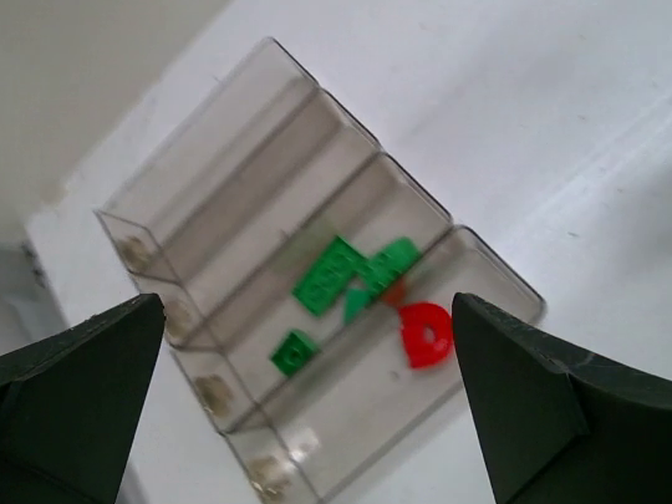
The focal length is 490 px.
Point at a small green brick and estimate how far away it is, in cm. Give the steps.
Position in the image: (298, 349)
Endpoints: (278, 367), (309, 336)
Span in pixels = sqrt((309 - 278)^2 + (367 - 336)^2) = 44 px
Actual span ≈ 3.6 cm
Depth = focal length * actual span / span in pixels = 490 * 3.6 / 44 = 40.1 cm
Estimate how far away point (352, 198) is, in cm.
41.8
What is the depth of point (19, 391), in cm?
8.3
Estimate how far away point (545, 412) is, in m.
0.086
